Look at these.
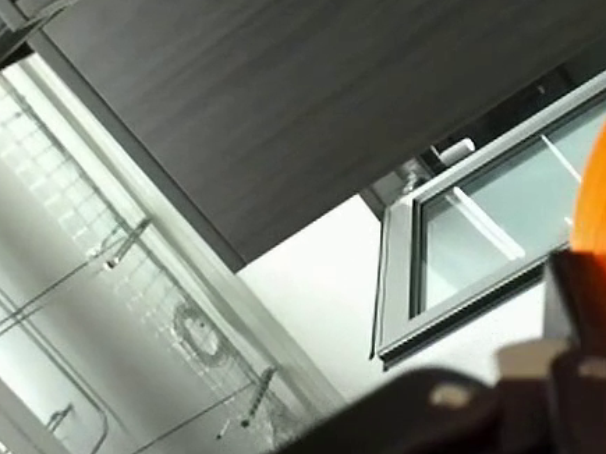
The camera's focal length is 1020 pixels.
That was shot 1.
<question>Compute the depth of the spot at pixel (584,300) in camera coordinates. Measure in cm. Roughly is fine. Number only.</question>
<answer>14</answer>
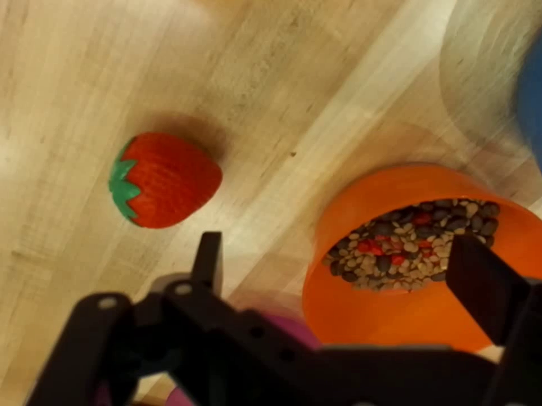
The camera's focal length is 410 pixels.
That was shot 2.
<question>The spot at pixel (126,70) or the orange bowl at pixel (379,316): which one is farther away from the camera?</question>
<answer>orange bowl at pixel (379,316)</answer>
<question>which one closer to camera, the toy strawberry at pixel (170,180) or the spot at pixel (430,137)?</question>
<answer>toy strawberry at pixel (170,180)</answer>
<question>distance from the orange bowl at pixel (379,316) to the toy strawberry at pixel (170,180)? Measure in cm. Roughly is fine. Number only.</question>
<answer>16</answer>
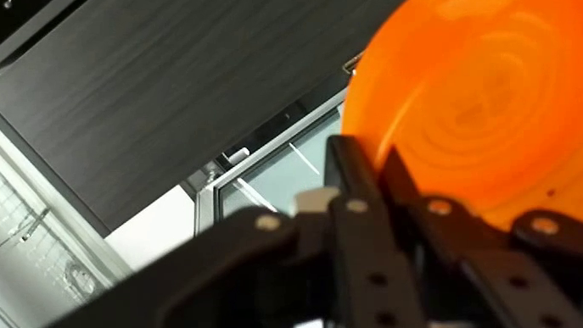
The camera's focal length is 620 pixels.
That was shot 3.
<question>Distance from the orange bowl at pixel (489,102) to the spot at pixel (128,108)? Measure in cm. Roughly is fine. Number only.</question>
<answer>106</answer>
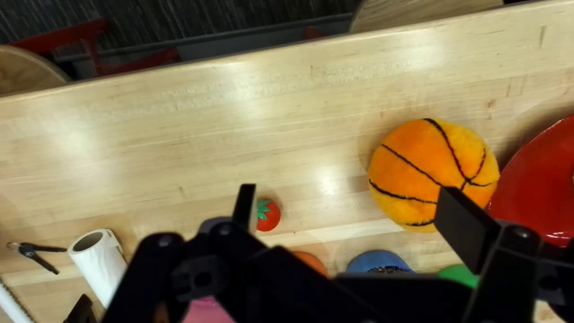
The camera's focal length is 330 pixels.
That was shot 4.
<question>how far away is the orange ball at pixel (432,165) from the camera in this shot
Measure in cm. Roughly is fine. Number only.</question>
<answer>34</answer>
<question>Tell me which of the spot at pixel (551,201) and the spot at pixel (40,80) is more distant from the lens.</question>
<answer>spot at pixel (40,80)</answer>
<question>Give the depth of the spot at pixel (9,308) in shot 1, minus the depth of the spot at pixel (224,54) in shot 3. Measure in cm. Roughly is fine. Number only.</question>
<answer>349</answer>
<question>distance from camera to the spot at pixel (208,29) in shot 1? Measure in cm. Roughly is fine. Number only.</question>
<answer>124</answer>
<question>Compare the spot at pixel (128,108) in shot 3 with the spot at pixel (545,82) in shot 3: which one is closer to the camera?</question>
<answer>spot at pixel (545,82) in shot 3</answer>
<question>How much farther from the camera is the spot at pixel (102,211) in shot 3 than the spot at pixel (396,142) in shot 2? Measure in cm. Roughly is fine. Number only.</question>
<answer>107</answer>
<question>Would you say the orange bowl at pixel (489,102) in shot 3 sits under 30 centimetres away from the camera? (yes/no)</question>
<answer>yes</answer>
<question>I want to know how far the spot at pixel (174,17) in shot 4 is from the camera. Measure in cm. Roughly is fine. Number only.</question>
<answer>138</answer>
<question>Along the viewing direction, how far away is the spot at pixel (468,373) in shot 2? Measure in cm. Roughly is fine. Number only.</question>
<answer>9</answer>
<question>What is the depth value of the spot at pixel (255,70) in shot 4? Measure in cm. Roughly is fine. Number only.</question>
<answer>40</answer>
